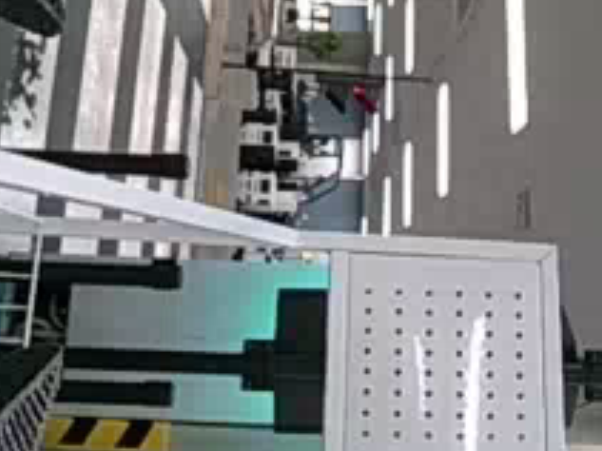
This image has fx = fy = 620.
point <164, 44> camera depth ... 492 centimetres
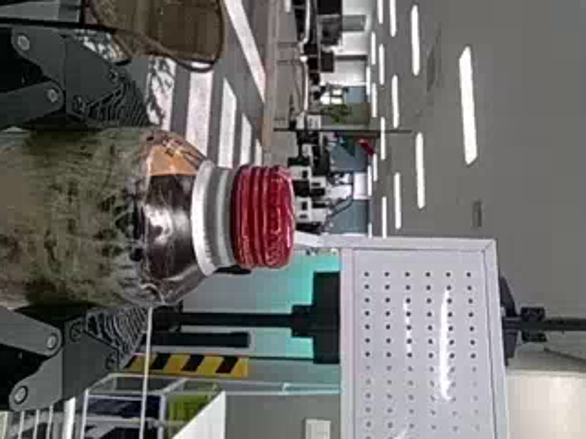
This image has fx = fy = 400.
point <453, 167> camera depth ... 480 centimetres
